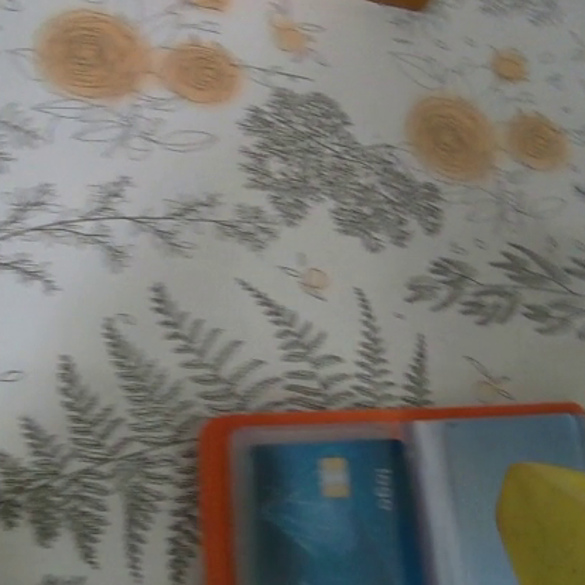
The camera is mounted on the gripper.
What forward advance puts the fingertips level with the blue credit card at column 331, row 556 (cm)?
3.6 cm forward.

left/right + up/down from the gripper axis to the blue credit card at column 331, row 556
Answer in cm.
3.1 cm right, 6.0 cm down.

